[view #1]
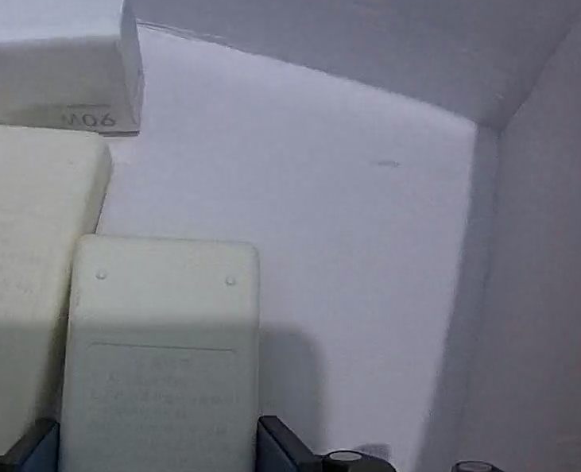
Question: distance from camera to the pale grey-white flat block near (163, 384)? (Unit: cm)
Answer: 12.8

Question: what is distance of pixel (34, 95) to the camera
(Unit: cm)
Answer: 16.5

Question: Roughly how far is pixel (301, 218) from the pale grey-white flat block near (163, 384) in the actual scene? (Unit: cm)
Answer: 8.1

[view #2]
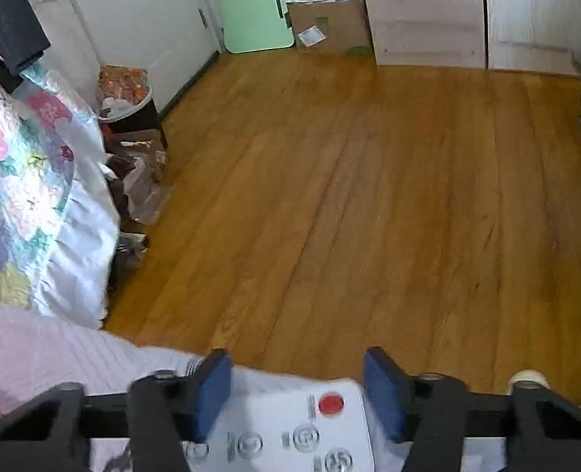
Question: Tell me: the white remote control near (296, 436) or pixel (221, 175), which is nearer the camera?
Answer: white remote control near (296, 436)

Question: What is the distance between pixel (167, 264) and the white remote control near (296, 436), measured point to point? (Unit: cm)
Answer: 108.0

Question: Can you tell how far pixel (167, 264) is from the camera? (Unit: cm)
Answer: 116.4

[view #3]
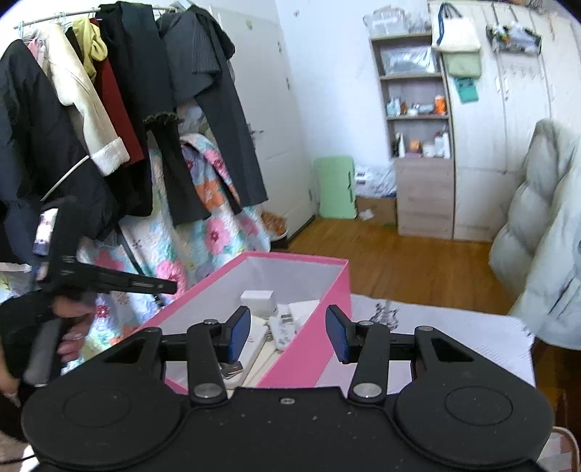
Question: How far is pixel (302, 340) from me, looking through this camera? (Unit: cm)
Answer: 28.0

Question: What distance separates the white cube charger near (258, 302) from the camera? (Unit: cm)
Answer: 46.2

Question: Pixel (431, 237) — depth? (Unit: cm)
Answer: 189.3

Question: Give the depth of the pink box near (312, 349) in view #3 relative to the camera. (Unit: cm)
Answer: 30.6

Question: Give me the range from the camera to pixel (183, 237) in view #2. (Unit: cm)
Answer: 122.4

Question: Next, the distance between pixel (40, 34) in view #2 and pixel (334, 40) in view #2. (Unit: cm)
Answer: 140.7

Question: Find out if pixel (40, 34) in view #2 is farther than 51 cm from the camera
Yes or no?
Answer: Yes

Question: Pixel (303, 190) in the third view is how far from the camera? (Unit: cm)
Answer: 245.7

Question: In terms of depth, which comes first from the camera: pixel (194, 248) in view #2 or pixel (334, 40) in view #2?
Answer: pixel (194, 248) in view #2

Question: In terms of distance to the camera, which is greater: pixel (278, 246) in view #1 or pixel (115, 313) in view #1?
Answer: pixel (278, 246) in view #1

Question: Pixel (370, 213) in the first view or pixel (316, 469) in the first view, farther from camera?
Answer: pixel (370, 213) in the first view

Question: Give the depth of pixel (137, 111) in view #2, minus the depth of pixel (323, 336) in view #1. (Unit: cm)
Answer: 123.8

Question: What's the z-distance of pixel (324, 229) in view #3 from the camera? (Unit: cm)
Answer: 240.1

